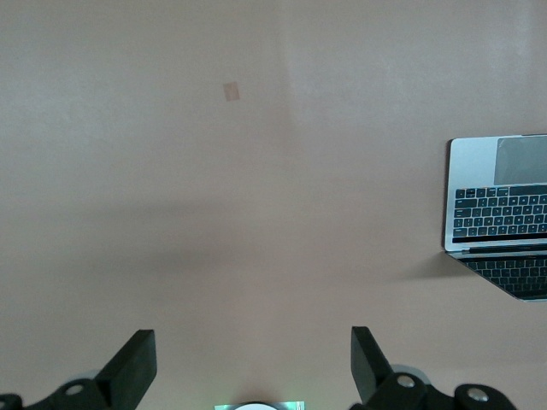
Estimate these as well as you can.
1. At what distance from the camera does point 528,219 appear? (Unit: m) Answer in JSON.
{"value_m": 0.606}
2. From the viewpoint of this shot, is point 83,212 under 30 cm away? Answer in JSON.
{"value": false}
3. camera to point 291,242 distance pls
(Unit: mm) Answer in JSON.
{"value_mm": 623}
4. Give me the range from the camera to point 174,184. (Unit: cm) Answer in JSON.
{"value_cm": 59.9}
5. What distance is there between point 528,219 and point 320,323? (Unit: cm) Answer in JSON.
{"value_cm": 43.5}
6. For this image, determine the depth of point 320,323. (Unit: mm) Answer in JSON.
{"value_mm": 659}
